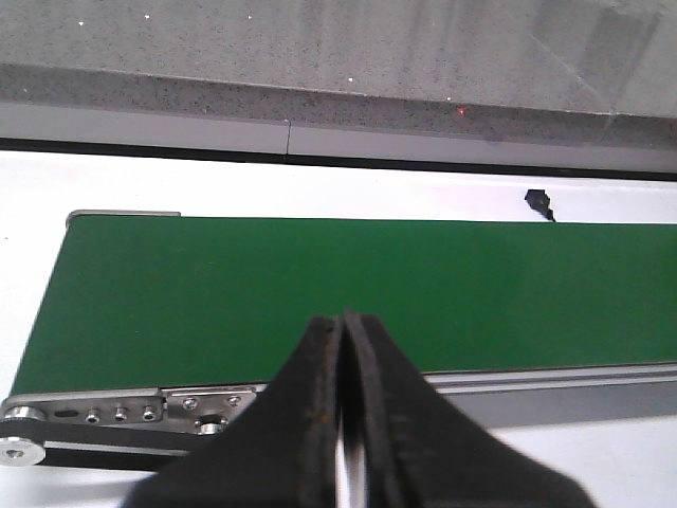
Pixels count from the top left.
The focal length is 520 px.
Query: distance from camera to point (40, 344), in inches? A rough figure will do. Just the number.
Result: 12
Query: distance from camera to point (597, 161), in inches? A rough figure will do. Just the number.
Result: 27
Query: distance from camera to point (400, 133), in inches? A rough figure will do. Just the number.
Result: 24
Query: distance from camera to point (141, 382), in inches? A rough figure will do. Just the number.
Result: 11
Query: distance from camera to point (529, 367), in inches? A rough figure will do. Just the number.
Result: 13
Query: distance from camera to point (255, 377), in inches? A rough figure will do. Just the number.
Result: 12
